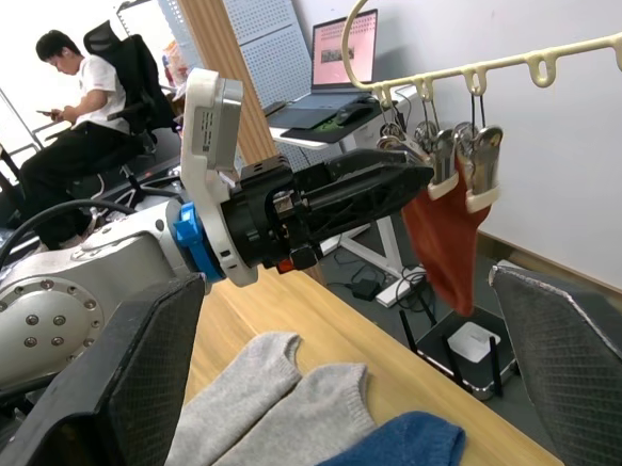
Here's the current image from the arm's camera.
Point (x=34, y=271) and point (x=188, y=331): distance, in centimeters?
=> 17.1 centimeters.
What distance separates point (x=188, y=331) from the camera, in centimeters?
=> 9.4 centimeters.
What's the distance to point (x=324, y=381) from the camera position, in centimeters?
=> 37.9 centimeters.
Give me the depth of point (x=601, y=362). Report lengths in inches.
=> 2.6 inches.
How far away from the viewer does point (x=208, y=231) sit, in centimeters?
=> 23.4 centimeters.
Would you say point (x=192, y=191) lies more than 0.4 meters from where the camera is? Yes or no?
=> No.
